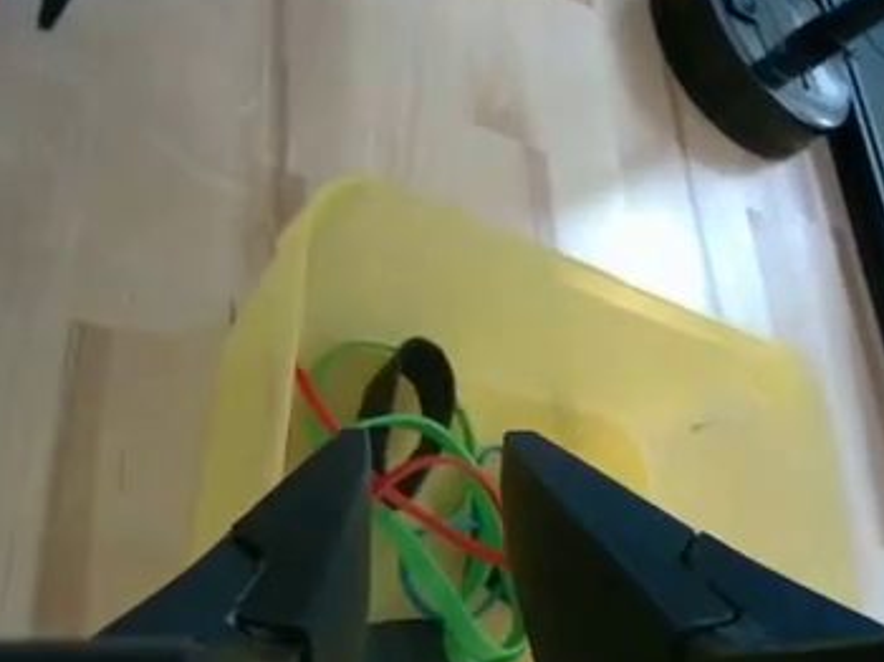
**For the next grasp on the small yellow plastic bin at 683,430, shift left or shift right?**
Right.

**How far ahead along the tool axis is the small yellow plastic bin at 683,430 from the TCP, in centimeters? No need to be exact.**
17 centimeters.

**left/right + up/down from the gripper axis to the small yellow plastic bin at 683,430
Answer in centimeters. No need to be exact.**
Right by 10 centimeters, down by 8 centimeters.

